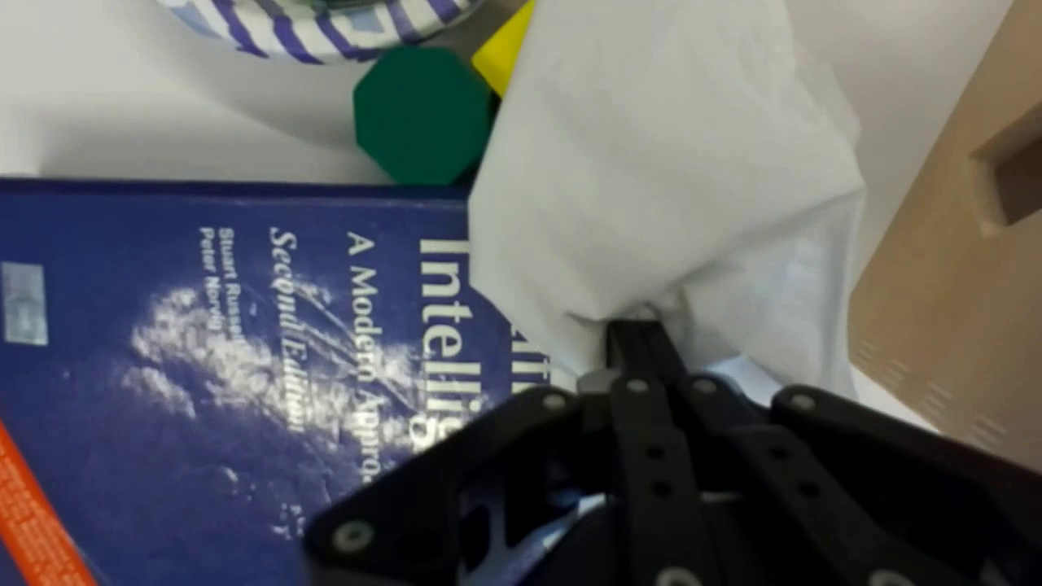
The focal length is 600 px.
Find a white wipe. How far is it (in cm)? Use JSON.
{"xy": [652, 178], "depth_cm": 14.8}
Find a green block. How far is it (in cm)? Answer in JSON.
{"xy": [424, 114], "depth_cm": 16.3}
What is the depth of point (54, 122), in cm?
21.3
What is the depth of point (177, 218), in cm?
17.6
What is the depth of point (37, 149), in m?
0.21
